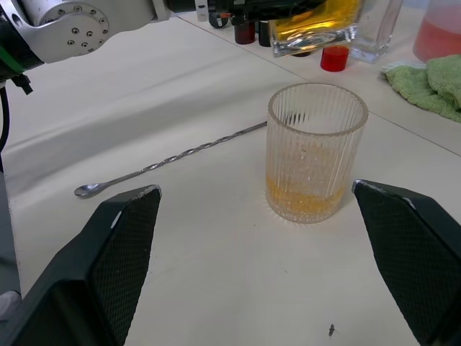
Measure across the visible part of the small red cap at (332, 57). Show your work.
Real size ≈ 3.9 cm
Edge pixels: (321, 56), (347, 60)
Size in the image = √((347 − 321)² + (60 − 56)²) = 26 px
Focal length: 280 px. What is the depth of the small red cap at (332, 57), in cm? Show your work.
Depth = focal length × real size ÷ size in the image = 280 × 3.9 ÷ 26 = 42.0 cm
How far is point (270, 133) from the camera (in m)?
0.208
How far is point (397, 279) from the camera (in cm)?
7.8
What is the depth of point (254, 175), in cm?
28.3
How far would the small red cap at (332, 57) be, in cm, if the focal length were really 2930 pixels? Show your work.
Depth = focal length × real size ÷ size in the image = 2930 × 3.9 ÷ 26 = 439.5 cm
